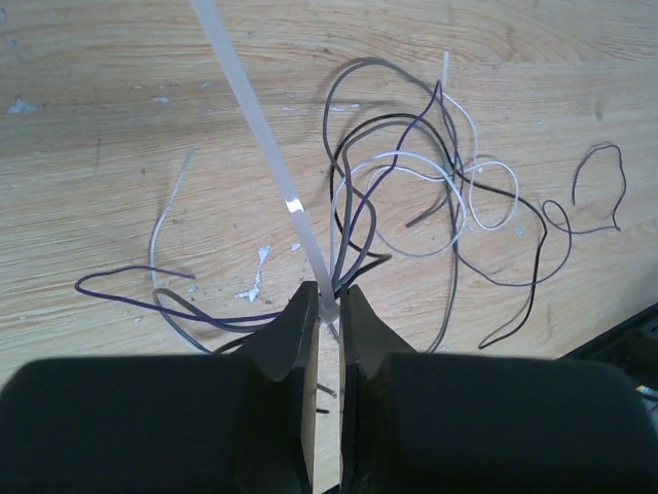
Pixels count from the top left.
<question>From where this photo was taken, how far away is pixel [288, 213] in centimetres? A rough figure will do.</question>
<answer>about 28 centimetres</answer>
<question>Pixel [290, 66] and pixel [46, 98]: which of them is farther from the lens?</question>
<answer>pixel [290, 66]</answer>
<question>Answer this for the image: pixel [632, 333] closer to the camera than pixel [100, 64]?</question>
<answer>no</answer>
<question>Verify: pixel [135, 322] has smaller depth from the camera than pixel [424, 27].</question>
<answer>yes</answer>
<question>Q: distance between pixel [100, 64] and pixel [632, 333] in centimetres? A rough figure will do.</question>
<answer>about 65 centimetres</answer>
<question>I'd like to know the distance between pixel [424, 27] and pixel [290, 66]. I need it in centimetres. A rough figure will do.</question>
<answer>about 12 centimetres</answer>
